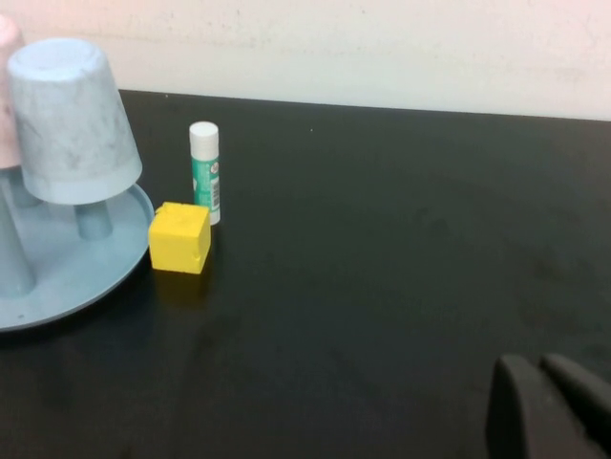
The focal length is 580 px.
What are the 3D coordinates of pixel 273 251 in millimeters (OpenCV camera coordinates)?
(-17, 11, 415)

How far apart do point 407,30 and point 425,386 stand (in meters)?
0.355

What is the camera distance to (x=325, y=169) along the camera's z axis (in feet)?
1.631

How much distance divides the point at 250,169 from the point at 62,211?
0.152 meters

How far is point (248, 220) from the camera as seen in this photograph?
438mm

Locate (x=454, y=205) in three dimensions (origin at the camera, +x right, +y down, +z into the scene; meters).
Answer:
(0.129, -0.026, 0.474)

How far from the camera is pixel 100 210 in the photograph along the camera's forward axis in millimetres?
396

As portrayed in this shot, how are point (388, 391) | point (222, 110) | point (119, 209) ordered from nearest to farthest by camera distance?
point (388, 391), point (119, 209), point (222, 110)

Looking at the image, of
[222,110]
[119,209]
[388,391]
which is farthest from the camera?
[222,110]

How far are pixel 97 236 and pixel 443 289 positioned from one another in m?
0.242

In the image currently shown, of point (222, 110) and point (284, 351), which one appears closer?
point (284, 351)

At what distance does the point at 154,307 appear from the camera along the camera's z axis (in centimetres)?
36.6

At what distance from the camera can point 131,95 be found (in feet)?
1.855

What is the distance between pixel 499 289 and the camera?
40.4 centimetres

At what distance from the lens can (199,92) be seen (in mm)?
594

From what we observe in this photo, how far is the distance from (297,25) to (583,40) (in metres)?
0.272

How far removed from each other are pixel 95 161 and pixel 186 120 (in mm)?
203

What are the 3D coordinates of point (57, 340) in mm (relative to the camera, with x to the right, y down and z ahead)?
(-141, 61, 341)

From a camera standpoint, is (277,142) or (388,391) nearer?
(388,391)

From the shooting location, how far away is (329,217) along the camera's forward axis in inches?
17.68

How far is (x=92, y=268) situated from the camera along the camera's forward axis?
382 mm

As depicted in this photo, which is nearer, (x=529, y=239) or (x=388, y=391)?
(x=388, y=391)

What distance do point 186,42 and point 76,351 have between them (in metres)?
0.342
